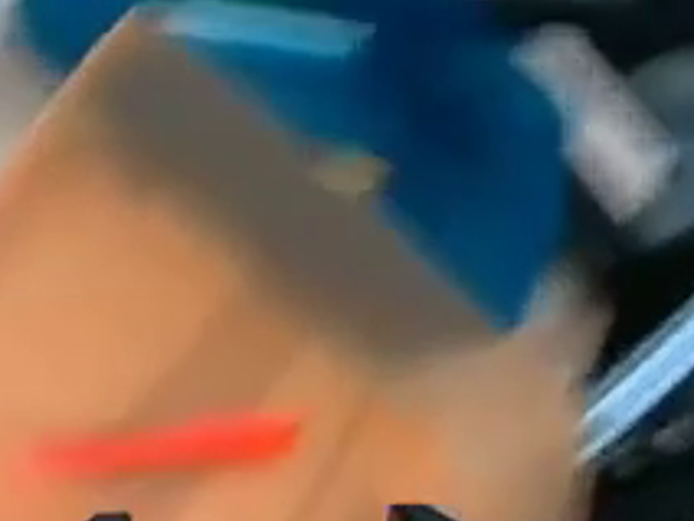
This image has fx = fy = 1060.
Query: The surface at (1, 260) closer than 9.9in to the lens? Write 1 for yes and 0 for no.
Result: 0
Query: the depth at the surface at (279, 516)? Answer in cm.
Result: Its depth is about 41.5cm.
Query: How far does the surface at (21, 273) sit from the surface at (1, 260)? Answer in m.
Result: 0.009m
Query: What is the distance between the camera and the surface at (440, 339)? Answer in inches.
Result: It's about 18.1in away.
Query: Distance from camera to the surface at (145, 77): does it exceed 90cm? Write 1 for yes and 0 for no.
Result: 0
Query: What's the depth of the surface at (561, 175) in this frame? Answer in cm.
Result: 54.1cm.
